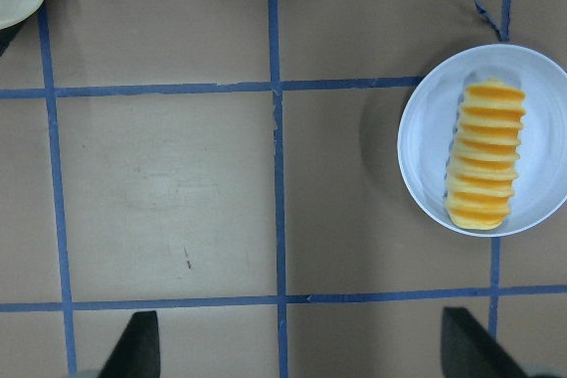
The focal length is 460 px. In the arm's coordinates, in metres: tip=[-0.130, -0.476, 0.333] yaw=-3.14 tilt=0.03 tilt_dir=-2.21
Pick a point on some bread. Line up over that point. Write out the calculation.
Bread: at (480, 168)
Where the gripper would land: (269, 178)
Gap right in the image ≈ 0.209 m
Gap up in the image ≈ 0.012 m
Image right, in the arm's axes = (cos(yaw), sin(yaw)) = (cos(-3.14), sin(-3.14)) = (-1.000, -0.002)
Image up, in the arm's axes = (-sin(yaw), cos(yaw)) = (0.002, -1.000)
Move = gap right * image right + gap up * image up = 0.209 * (-1.000, -0.002) + 0.012 * (0.002, -1.000) = (-0.209, -0.012) m
New position = tip + move = (-0.130, -0.476) + (-0.209, -0.012) = (-0.339, -0.488) m
Length of the move = sqrt((-0.209)^2 + (-0.012)^2) = 0.209 m
Lined up before the move (within 0.02 m)? 0.209 >= 0.02, so no
